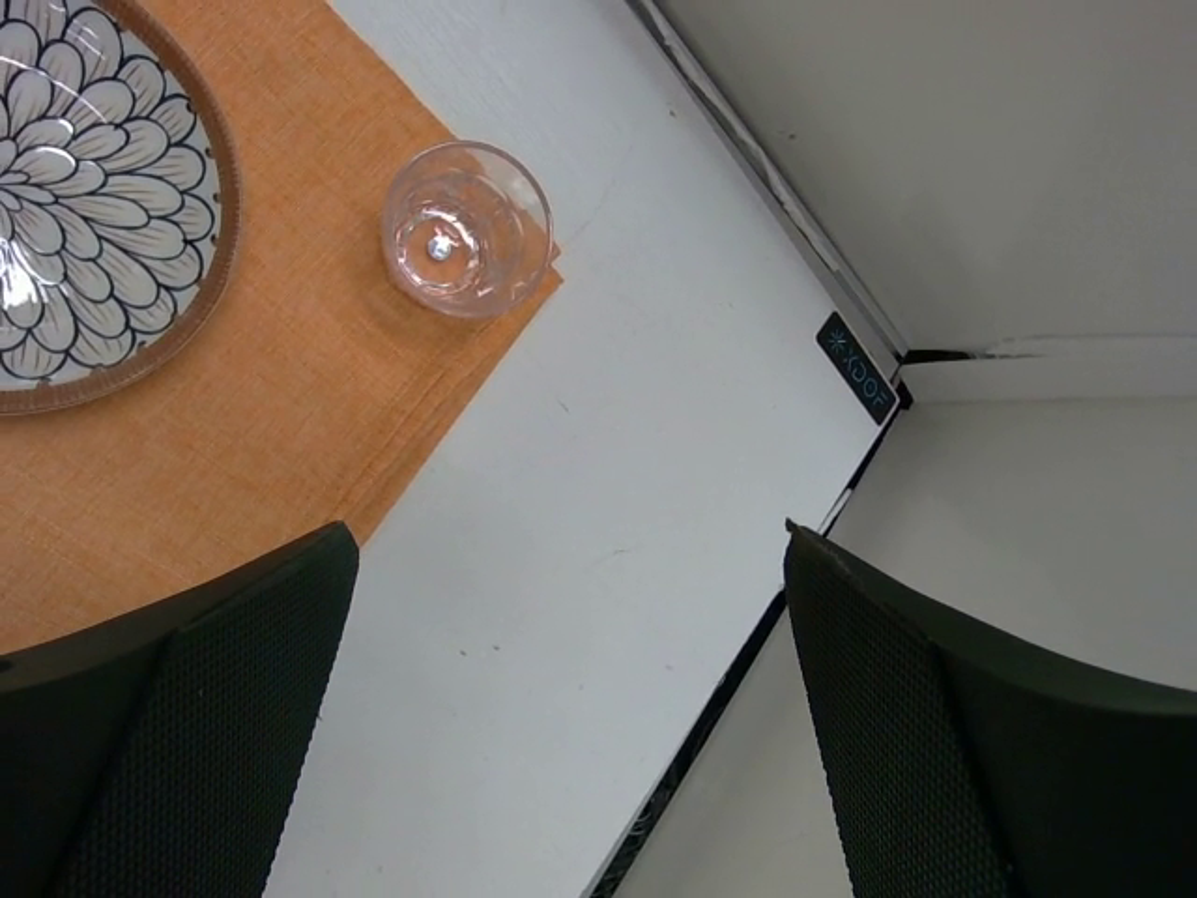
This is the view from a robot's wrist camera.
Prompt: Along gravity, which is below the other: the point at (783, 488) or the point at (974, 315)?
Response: The point at (783, 488) is lower.

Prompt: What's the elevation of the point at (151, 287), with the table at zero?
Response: Its height is 0.7 inches.

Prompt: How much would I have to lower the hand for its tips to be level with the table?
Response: The tips are 12.2 inches up.

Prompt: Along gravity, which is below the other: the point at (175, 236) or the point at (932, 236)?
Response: The point at (175, 236) is lower.

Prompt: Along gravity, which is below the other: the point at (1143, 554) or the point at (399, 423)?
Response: It's the point at (399, 423).

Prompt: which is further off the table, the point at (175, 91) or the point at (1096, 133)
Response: It's the point at (1096, 133).

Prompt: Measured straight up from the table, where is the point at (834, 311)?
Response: Its height is 0.0 inches.

